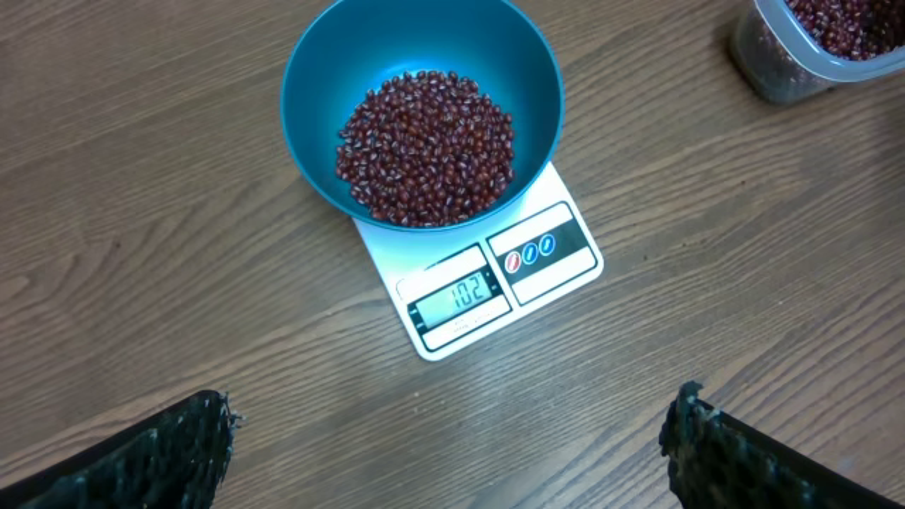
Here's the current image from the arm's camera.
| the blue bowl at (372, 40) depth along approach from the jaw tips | 28cm |
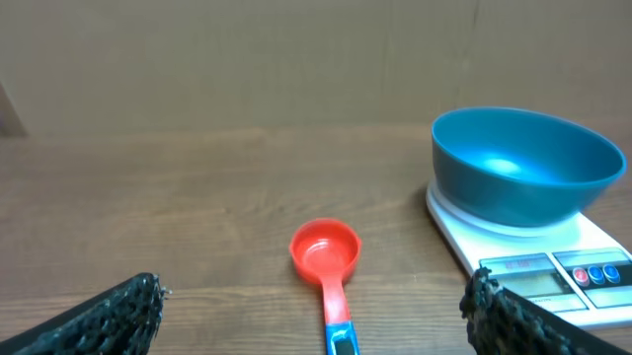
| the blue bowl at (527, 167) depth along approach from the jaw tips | 28cm |
